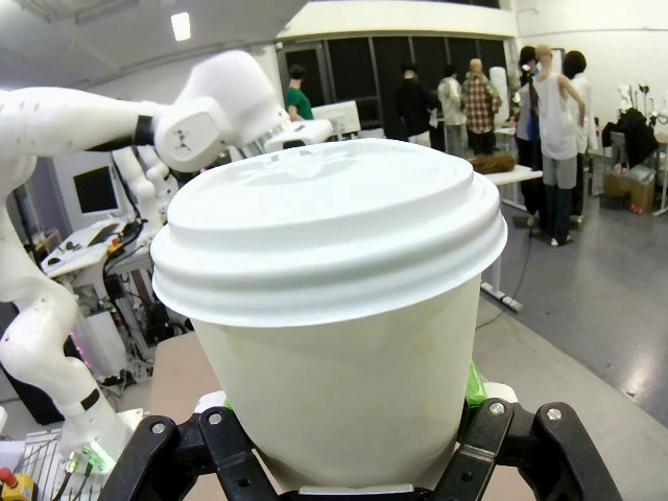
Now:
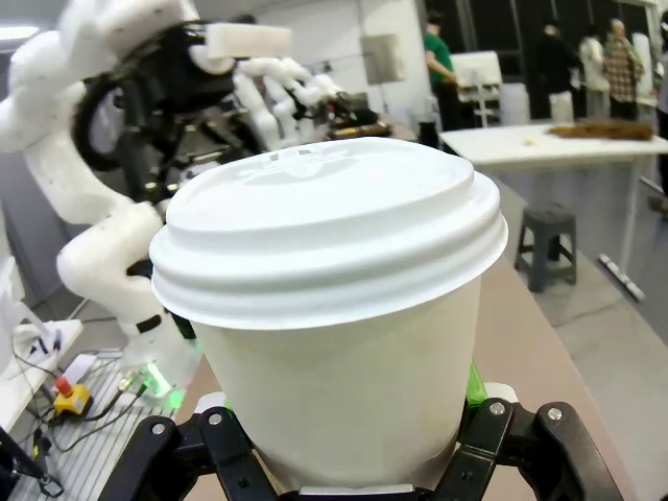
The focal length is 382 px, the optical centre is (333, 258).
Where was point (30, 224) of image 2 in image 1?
out of view
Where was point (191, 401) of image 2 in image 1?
hidden
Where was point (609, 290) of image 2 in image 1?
[486, 307]
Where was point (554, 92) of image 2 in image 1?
[414, 133]
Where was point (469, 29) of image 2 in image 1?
[328, 81]
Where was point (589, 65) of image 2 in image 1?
[446, 102]
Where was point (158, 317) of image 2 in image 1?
[96, 392]
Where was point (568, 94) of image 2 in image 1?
[427, 133]
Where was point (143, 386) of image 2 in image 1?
[89, 465]
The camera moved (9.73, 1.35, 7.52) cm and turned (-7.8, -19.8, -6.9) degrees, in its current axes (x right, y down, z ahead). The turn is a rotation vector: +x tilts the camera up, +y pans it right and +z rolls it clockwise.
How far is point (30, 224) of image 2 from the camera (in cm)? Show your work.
Same point in image 1: out of view, so can't triangulate
Depth by eye ≈ 253.0 cm
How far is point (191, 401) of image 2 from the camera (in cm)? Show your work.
Same point in image 1: hidden, so can't triangulate
Depth by eye ≈ 54.9 cm
